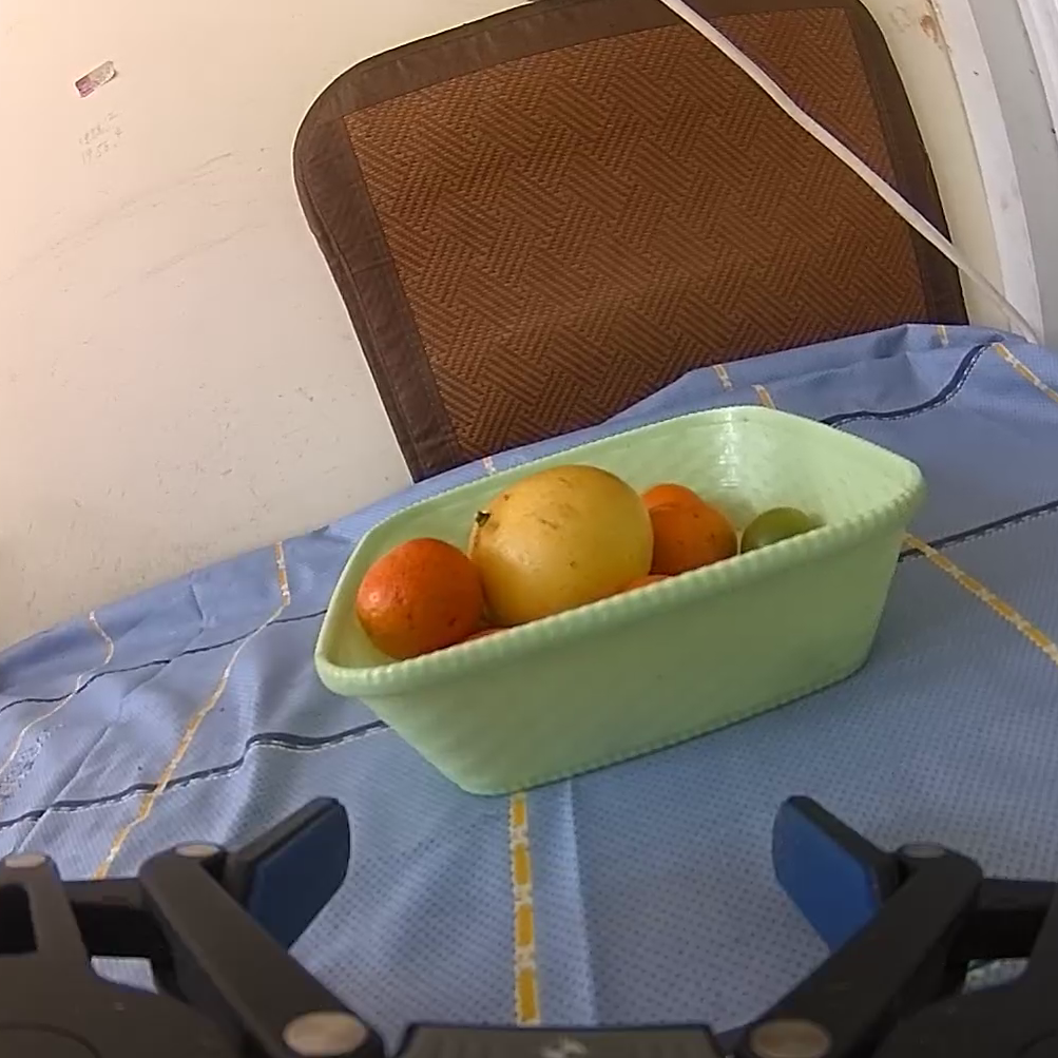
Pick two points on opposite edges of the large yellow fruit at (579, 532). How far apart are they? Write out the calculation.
True span ≈ 5.6 cm
Edge pixels: (477, 566), (646, 510)
Apparent span = √((646 - 477)² + (566 - 510)²) = 178 px
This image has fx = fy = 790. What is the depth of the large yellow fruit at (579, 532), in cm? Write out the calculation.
Distance = focal length · true span / apparent span = 790 · 5.6 / 178 = 24.9 cm
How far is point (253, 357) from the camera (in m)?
0.467
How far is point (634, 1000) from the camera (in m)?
0.145
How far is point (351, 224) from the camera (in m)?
0.412
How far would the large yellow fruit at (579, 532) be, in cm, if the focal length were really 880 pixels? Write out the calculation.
Distance = focal length · true span / apparent span = 880 · 5.6 / 178 = 27.7 cm
